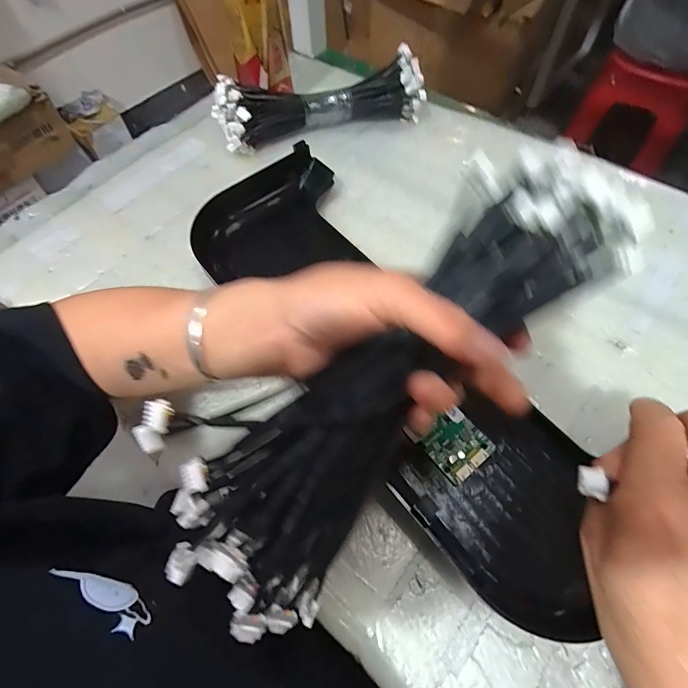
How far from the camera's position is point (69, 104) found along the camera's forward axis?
4.817 feet

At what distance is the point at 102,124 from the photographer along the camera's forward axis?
1.437 metres

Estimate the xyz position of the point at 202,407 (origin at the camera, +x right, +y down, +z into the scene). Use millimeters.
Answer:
(-127, 57, 357)

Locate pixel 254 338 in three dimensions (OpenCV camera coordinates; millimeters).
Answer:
(-46, -3, 202)

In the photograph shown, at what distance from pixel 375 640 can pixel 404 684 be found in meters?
0.030

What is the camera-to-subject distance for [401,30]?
1333 millimetres

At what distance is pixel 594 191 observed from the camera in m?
0.167

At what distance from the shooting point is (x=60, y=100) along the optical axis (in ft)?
4.809

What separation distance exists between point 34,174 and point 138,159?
111.5 centimetres

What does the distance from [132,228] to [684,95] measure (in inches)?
58.44

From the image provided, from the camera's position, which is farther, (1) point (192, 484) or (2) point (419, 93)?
(2) point (419, 93)

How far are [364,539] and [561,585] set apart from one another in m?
0.139

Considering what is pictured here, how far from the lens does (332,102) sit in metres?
0.518

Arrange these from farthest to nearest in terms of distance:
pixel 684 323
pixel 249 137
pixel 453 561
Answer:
pixel 249 137 > pixel 684 323 > pixel 453 561

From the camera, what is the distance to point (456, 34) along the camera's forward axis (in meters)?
1.210

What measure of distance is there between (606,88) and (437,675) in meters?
1.545

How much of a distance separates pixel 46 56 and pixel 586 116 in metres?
1.859

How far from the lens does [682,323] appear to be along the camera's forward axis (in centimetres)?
38.3

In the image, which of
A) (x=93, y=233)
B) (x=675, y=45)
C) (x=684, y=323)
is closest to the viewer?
(x=684, y=323)

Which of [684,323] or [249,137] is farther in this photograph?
[249,137]

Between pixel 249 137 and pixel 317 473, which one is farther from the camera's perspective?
pixel 249 137

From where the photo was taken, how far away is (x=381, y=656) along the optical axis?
0.889 feet

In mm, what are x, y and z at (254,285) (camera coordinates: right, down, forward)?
(-48, -32, 214)
